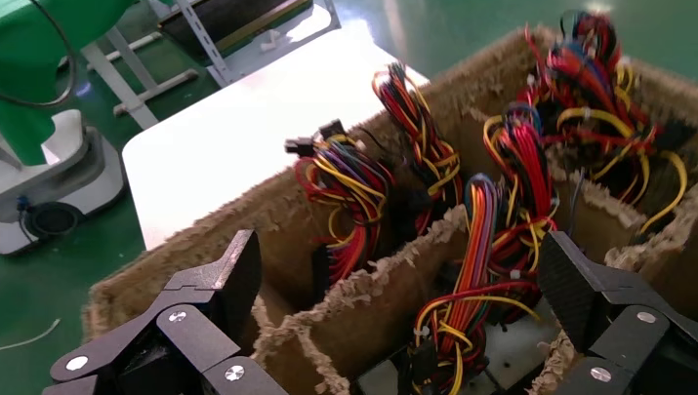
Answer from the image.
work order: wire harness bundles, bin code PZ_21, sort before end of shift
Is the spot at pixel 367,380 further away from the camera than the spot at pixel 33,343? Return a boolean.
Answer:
false
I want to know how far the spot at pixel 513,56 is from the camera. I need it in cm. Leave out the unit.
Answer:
33.7
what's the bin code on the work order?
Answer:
PZ_21
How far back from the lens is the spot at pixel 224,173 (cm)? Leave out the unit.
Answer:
79.0
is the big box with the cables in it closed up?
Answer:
no, its top is open.
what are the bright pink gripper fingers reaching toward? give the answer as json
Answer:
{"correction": "the gripper fingers are black, not pink", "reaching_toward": "bundles of colorful wires in a box"}
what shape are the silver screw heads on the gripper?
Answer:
they're round.
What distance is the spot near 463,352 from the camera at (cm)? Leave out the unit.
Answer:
25.0
